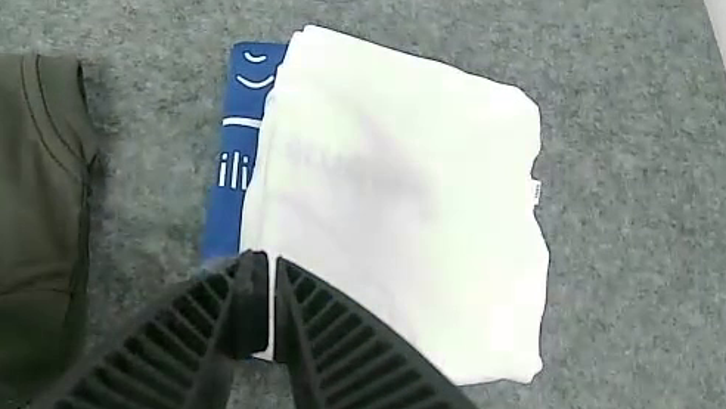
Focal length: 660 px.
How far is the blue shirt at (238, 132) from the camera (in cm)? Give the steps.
Actual span ≈ 12.0 cm
Edges: (210, 257), (260, 42)
Span in pixels = sqrt((260 - 210)^2 + (257 - 42)^2) = 221 px
Depth = focal length * actual span / span in pixels = 660 * 12.0 / 221 = 35.8 cm
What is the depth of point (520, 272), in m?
0.31
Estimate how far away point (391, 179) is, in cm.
32.3
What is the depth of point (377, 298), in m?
0.31
